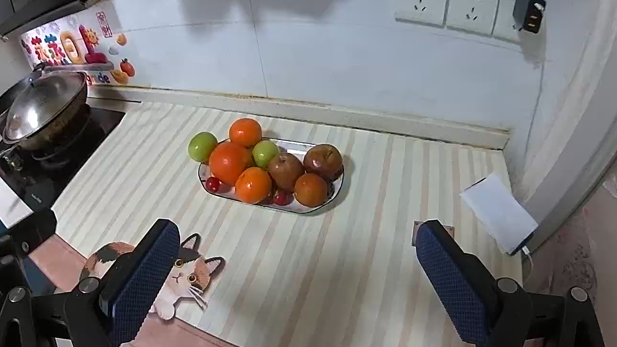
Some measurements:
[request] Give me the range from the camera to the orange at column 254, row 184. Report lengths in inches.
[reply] 18.3
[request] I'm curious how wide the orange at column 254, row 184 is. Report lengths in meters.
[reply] 0.060
